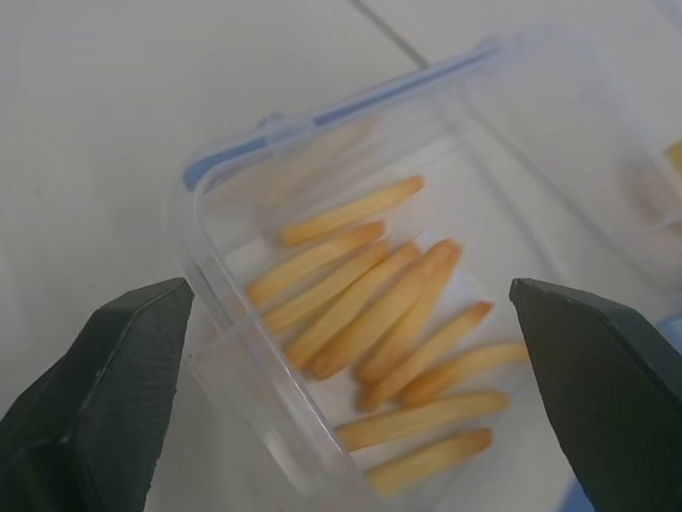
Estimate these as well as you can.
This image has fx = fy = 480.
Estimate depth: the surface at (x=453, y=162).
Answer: 24.1 centimeters
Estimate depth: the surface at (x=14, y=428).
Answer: 5.5 centimeters
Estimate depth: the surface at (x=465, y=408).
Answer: 18.4 centimeters
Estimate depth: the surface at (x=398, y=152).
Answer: 22.6 centimeters
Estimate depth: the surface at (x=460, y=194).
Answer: 23.4 centimeters
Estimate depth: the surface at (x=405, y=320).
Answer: 18.8 centimeters
